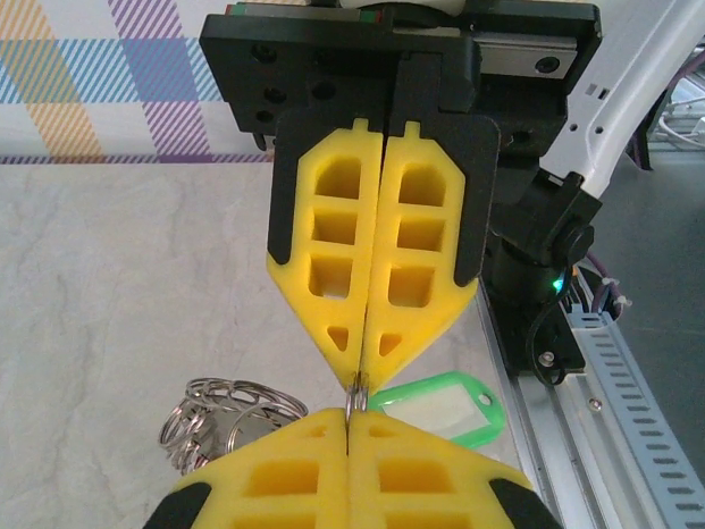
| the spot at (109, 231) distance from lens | 54.8 centimeters |
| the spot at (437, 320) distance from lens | 10.3 centimeters |
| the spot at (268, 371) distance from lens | 40.1 centimeters |
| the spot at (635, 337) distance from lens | 42.9 centimeters |
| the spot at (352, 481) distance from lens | 6.3 centimeters |
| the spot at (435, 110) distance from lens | 10.4 centimeters |
